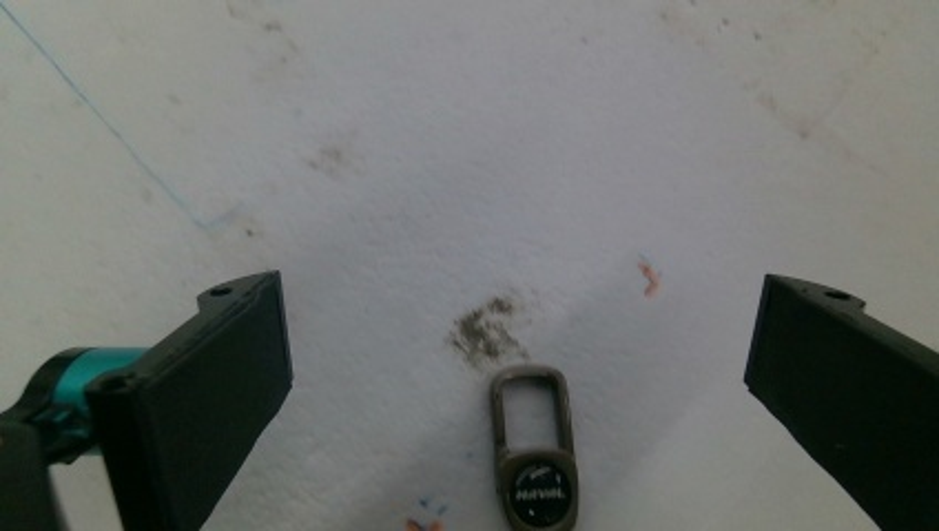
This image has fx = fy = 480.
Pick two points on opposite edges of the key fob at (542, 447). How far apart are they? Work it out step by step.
Actual size ≈ 2.1 cm
Edge pixels: (497, 450), (572, 446)
Size in the image = √((572 - 497)² + (450 - 446)²) = 75 px
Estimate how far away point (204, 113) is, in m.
0.150
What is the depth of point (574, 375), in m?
0.140
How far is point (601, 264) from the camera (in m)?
0.152
